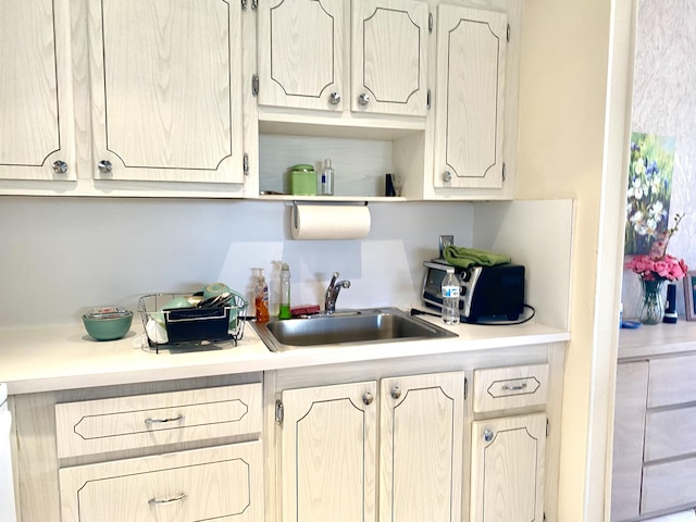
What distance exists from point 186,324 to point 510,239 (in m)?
1.33

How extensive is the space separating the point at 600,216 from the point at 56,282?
190 cm

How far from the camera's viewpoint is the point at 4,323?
1737mm

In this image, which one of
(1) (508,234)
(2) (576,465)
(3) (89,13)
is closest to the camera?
(3) (89,13)

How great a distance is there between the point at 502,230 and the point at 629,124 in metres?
0.63

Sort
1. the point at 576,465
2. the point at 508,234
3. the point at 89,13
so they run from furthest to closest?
the point at 508,234 → the point at 576,465 → the point at 89,13

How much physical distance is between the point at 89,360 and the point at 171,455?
0.35 m

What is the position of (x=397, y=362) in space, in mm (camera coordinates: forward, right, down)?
(1629, 161, 330)

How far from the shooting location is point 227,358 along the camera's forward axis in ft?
4.75

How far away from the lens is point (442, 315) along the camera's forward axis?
2029mm

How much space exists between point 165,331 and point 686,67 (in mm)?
2643

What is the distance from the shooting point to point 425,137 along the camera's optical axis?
6.25ft

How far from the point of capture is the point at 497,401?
1747mm

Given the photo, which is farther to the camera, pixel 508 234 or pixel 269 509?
pixel 508 234

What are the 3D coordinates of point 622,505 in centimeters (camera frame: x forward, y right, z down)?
(197, 108, 96)

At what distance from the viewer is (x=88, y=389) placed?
1331mm

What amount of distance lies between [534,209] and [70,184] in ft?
5.31

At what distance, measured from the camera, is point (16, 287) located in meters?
1.75

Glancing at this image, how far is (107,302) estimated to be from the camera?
1850 millimetres

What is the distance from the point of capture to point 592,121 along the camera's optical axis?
170 cm

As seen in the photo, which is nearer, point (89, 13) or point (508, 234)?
point (89, 13)

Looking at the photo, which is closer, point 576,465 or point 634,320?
point 576,465

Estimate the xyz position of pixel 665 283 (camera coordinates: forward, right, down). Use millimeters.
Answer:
(2328, 1472, 103)
